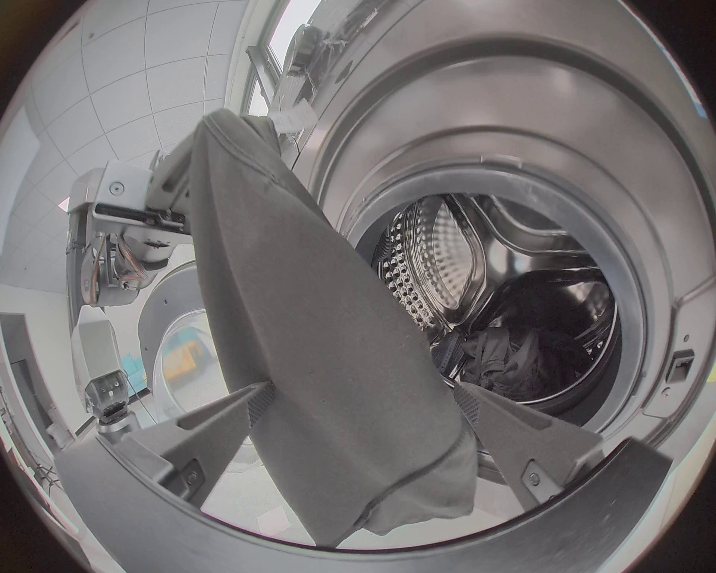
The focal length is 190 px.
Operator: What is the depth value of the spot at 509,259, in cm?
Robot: approximately 30.5 cm
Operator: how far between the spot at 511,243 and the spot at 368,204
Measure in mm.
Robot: approximately 298 mm
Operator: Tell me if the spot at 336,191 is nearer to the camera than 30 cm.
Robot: yes
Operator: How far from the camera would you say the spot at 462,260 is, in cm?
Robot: approximately 40.6 cm
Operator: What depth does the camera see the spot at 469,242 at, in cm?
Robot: approximately 36.6 cm
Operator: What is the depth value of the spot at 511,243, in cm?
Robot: approximately 29.1 cm
